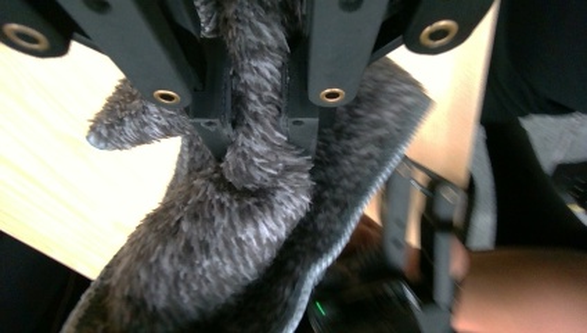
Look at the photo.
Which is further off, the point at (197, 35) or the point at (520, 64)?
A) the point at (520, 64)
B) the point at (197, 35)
A
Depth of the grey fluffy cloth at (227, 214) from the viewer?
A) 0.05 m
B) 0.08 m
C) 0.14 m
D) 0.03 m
B
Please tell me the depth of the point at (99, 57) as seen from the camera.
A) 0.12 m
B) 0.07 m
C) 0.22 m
C
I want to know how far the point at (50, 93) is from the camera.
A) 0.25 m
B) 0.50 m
A
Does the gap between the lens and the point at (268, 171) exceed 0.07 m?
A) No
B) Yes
B
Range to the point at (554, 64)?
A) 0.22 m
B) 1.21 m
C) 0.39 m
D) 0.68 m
A
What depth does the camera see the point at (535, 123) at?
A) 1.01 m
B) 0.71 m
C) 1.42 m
A
